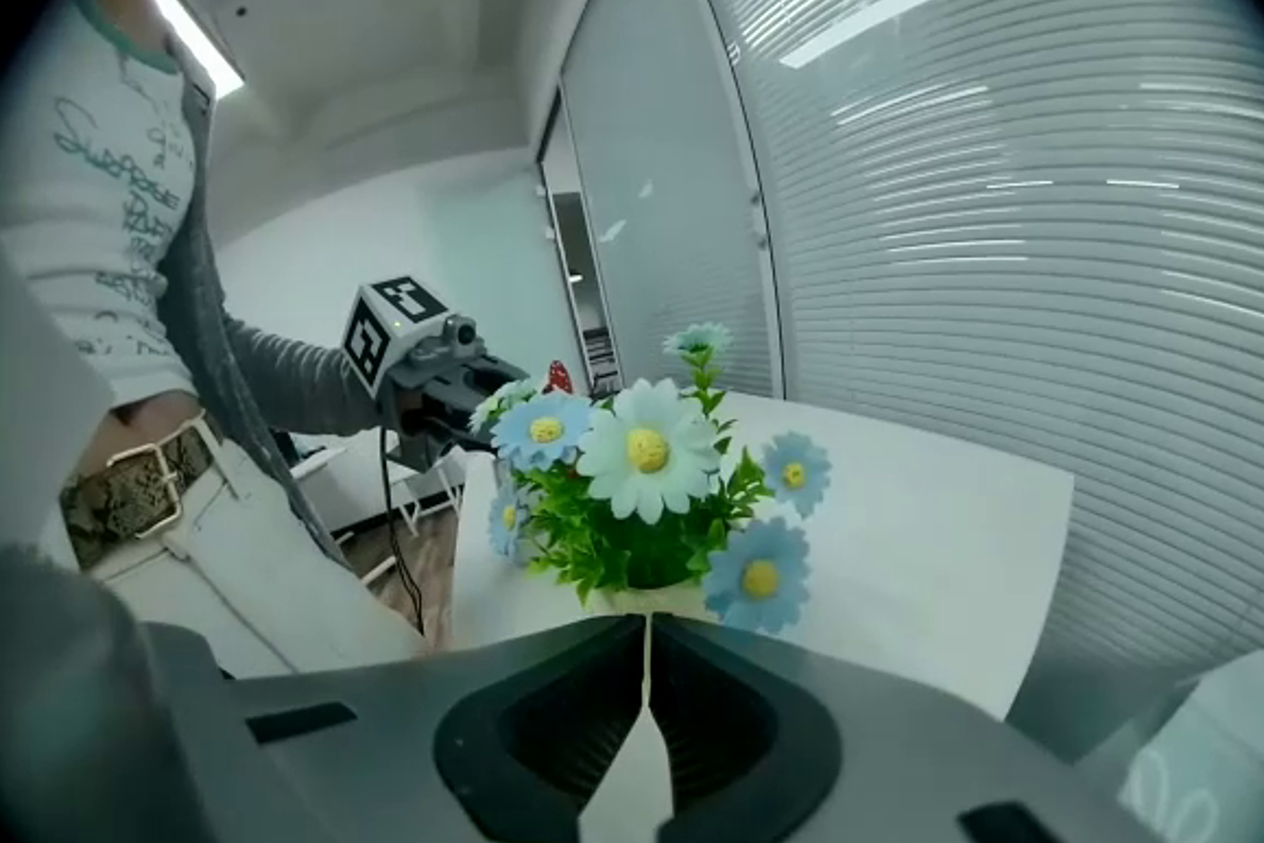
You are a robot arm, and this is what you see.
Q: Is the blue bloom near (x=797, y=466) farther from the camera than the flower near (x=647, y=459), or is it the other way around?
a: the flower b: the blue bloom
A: b
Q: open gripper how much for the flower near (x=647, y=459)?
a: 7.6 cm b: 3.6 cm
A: b
